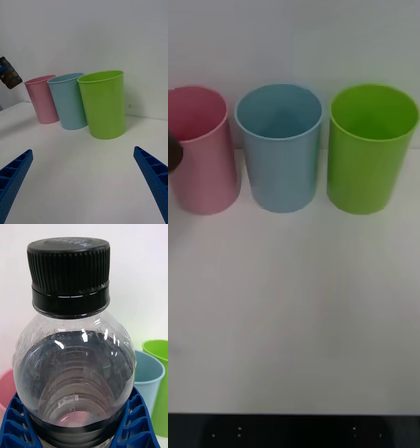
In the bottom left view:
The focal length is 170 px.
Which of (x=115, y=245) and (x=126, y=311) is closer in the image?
(x=115, y=245)

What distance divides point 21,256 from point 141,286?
319mm

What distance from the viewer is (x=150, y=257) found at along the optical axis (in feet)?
1.454

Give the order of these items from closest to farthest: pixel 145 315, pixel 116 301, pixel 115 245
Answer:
pixel 115 245 → pixel 116 301 → pixel 145 315

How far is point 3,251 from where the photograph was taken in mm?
304

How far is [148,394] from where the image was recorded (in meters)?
0.315

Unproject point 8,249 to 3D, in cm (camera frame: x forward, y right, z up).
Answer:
(30.6, -14.5, 16.6)

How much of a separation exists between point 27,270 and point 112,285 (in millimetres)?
210

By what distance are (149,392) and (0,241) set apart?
40.0 cm

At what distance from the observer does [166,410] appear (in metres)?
0.423

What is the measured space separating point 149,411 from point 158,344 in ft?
0.750

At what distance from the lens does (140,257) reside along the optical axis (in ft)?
1.408

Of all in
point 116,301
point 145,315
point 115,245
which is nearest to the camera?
point 115,245

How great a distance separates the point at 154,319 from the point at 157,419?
0.952 feet

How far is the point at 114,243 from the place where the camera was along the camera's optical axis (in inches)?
15.34

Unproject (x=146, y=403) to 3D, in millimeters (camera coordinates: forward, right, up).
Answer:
(323, 121, -129)

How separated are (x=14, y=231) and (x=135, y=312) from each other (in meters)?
0.357

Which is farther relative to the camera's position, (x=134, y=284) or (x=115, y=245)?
(x=134, y=284)

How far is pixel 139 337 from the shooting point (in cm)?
52.4

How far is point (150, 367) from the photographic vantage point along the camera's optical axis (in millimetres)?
389

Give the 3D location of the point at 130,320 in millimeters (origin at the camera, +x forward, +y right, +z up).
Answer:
(485, 135, 46)

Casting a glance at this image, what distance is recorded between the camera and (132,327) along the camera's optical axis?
19.61 inches

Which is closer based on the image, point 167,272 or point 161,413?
point 161,413
